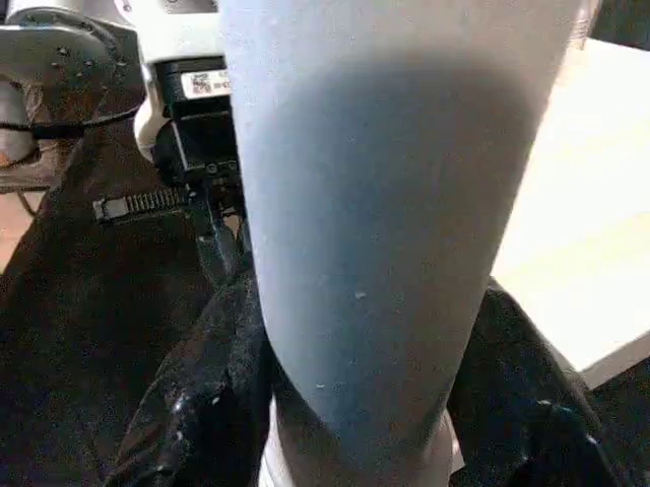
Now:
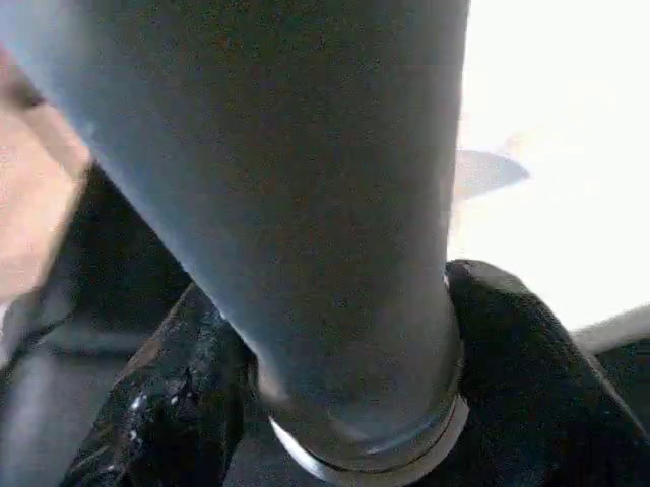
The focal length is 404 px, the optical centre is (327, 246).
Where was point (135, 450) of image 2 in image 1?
on the gripper
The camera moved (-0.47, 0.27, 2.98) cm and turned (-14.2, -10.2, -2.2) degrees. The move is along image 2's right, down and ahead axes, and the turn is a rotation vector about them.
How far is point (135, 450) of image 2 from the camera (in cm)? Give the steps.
In image 1: it moves with the camera, so can't triangulate
Depth by eye ≈ 5.8 cm
